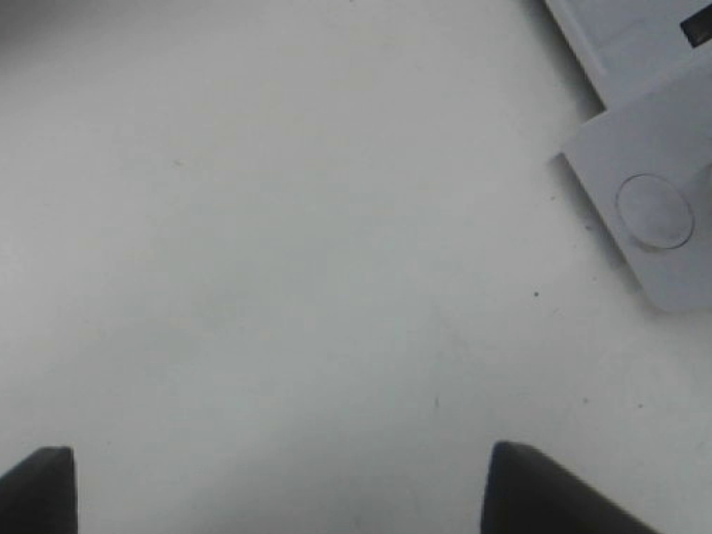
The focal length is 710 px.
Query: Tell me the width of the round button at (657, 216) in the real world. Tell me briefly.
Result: Around 34 mm, I'd say.
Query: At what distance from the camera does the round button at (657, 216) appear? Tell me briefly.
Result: Around 303 mm.
